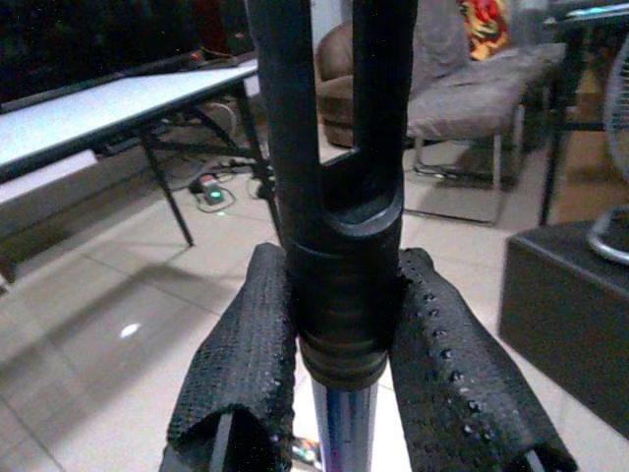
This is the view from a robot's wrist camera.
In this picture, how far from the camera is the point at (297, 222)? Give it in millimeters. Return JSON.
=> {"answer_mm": 68}
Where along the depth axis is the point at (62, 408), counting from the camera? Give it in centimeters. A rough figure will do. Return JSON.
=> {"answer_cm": 103}
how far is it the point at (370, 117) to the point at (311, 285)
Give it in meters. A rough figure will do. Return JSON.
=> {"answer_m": 0.03}
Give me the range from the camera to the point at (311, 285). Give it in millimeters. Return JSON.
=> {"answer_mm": 76}
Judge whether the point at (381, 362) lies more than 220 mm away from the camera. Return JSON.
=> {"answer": false}
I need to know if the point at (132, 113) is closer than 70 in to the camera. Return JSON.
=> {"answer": true}
